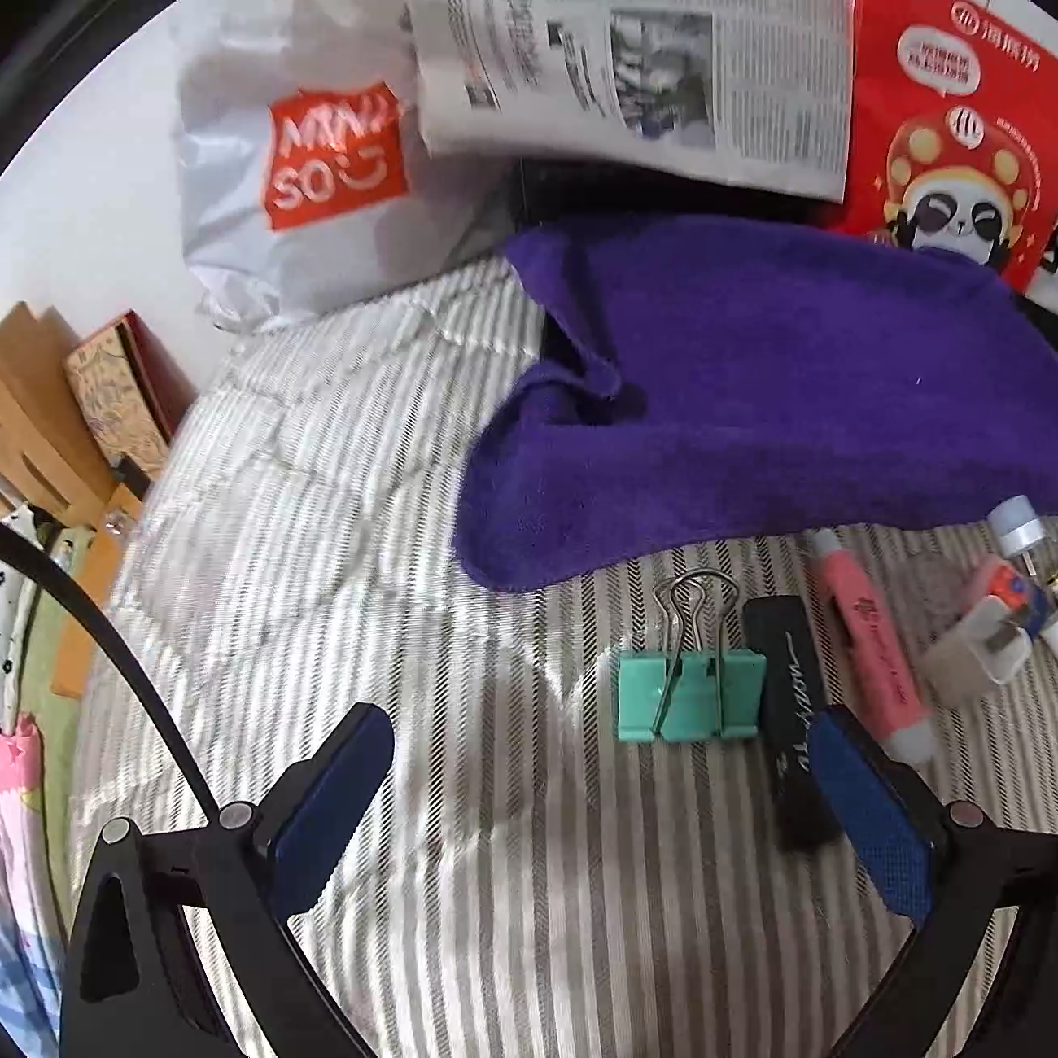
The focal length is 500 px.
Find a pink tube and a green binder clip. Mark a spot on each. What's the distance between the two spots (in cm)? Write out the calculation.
Pink tube: pixel (897, 718), depth: about 12.9 cm
Green binder clip: pixel (675, 696), depth: about 13.7 cm
Difference across the image: about 7.1 cm
Depth difference = 13.7 - 12.9 = 0.8 cm
Total distance = sqrt(difference across the image^2 + depth difference^2) = sqrt(7.1^2 + 0.8^2) = 7.1 cm
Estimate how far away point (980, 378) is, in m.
0.227
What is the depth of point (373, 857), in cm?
12.1
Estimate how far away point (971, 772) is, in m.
0.126
